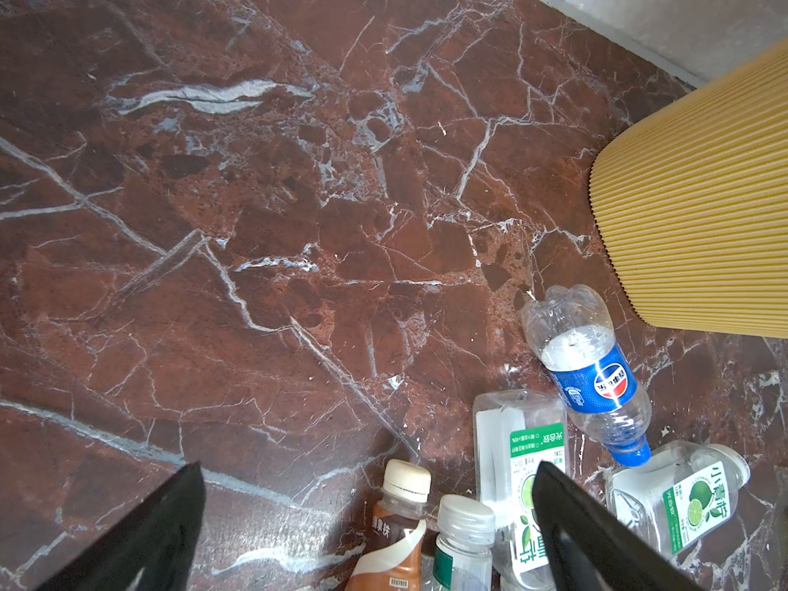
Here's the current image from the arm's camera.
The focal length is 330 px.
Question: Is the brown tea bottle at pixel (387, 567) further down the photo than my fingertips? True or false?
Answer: True.

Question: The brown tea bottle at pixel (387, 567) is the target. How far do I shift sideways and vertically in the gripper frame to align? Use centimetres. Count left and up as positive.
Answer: [-1.4, -14.7]

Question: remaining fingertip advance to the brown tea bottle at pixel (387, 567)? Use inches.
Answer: 2.0

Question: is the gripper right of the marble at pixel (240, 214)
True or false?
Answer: True.

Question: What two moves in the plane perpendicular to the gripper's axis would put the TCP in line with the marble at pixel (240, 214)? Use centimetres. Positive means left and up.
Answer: [8.4, 3.2]

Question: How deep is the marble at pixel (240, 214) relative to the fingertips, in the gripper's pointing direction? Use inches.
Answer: 6.5

